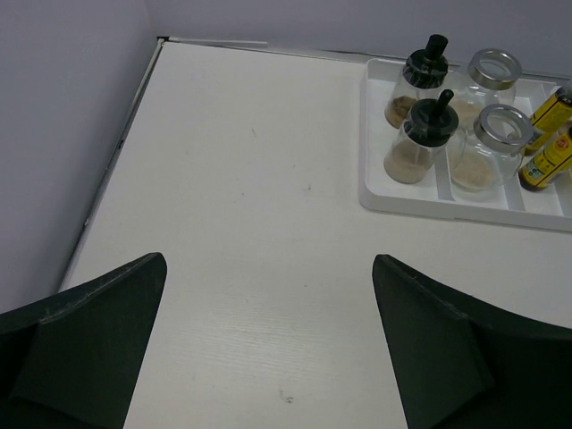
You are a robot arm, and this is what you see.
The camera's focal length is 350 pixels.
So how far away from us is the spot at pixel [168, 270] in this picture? ~43.9 centimeters
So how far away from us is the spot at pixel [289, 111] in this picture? ~56.8 centimeters
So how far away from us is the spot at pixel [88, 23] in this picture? ~46.6 centimeters
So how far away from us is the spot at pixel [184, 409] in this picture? ~37.0 centimeters
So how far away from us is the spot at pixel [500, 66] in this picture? ~48.1 centimeters
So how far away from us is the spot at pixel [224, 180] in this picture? ~50.2 centimeters
